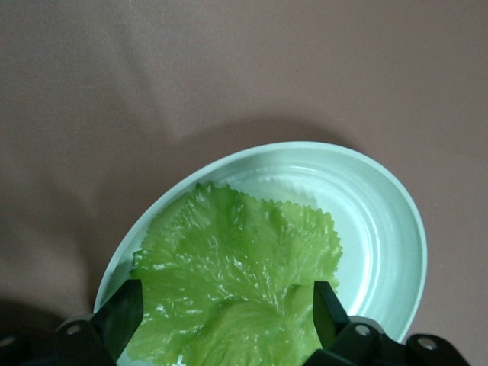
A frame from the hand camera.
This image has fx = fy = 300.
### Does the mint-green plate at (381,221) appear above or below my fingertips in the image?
above

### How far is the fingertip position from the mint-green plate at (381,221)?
4.1 in

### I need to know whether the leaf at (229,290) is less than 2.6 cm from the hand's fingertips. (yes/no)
yes

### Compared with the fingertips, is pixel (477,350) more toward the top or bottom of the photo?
bottom

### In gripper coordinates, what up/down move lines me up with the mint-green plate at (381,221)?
up: 1.5 in

